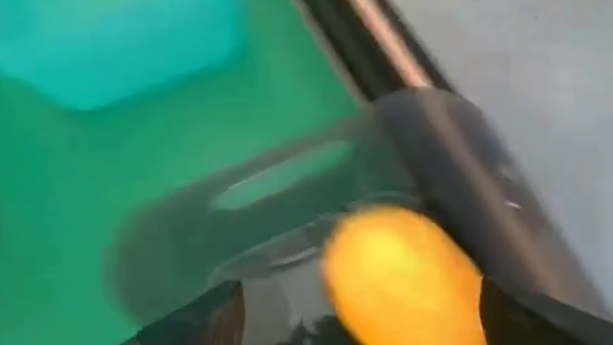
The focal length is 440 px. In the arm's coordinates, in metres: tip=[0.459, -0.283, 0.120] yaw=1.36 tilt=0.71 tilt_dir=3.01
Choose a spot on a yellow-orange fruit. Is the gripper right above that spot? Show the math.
Yellow-orange fruit: pixel (405, 294)
Spot straight below the gripper: (347, 342)
Error right in the picture ~ 0.024 m
Error up in the picture ~ 0.015 m
Picture right, in the arm's axes = (cos(yaw), sin(yaw)) = (cos(1.36), sin(1.36)) = (0.209, 0.978)
Picture up, in the arm's axes = (-sin(yaw), cos(yaw)) = (-0.978, 0.209)
Move = error right * picture right + error up * picture up = 0.024 * (0.209, 0.978) + 0.015 * (-0.978, 0.209) = (-0.010, 0.027) m
Goal = tip + move = (0.459, -0.283) + (-0.010, 0.027) = (0.449, -0.256) m
Length of the move = sqrt((-0.010)**2 + 0.027**2) = 0.029 m
Lined up (within 0.02 m)? 0.029 >= 0.02, so no
